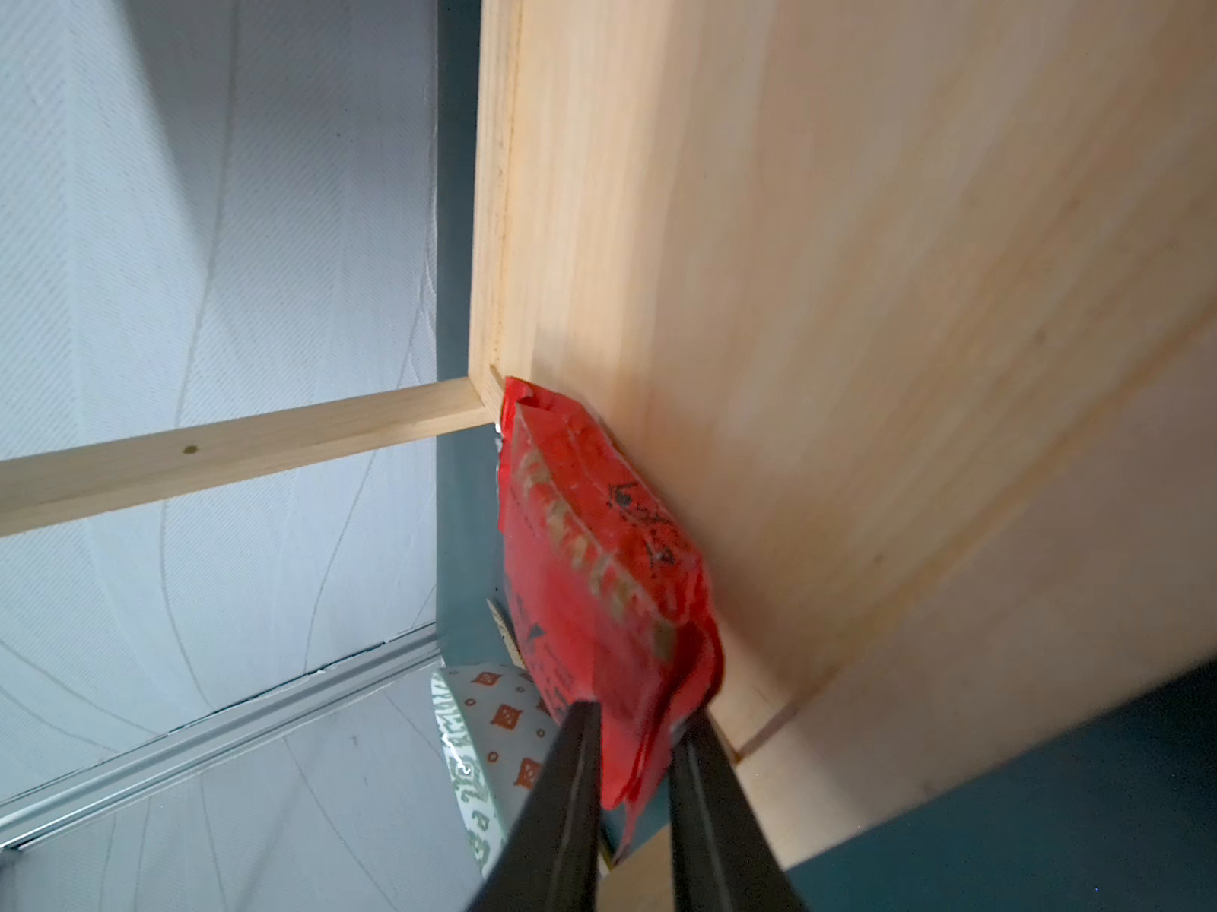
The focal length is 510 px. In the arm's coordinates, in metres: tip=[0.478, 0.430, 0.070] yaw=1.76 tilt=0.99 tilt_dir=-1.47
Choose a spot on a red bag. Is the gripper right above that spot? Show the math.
Red bag: pixel (603, 565)
Where the gripper would land: (742, 663)
Offset right in the image ~ -0.012 m
Offset up in the image ~ 0.027 m
Image right, in the arm's axes = (cos(yaw), sin(yaw)) = (cos(1.76), sin(1.76)) = (-0.188, 0.982)
Image up, in the arm's axes = (-sin(yaw), cos(yaw)) = (-0.982, -0.188)
Move = offset right * image right + offset up * image up = -0.012 * (-0.188, 0.982) + 0.027 * (-0.982, -0.188) = (-0.024, -0.017) m
Target = tip + move = (0.478, 0.430) + (-0.024, -0.017) = (0.454, 0.413) m
Length of the move = sqrt((-0.024)**2 + (-0.017)**2) = 0.029 m
Lined up (within 0.02 m)? 0.029 >= 0.02, so no
